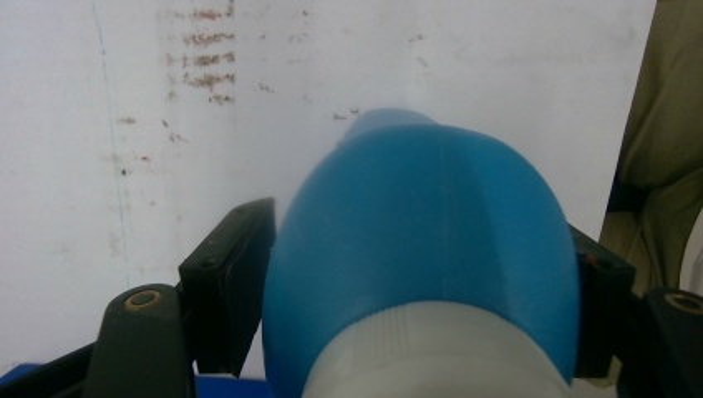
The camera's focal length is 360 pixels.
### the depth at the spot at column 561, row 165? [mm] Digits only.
207

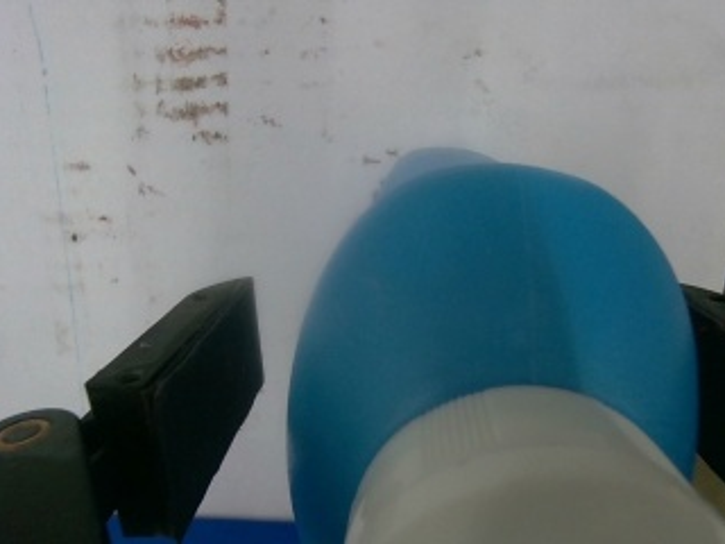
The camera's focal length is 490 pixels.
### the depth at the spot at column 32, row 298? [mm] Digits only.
238

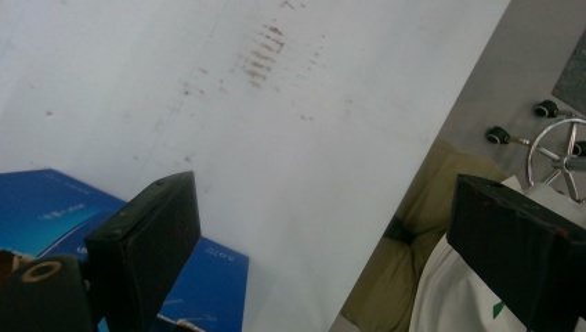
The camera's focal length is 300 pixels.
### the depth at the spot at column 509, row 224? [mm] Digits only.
73

